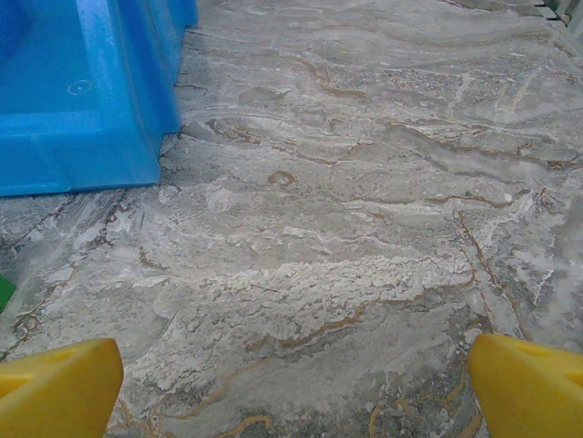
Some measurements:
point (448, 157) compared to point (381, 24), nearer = Point (448, 157)
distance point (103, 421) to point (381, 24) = 33.4 centimetres
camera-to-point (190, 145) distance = 21.6 centimetres
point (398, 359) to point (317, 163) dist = 11.3 centimetres
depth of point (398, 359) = 14.2 centimetres
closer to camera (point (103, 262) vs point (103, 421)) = Point (103, 421)
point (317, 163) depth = 20.7 centimetres
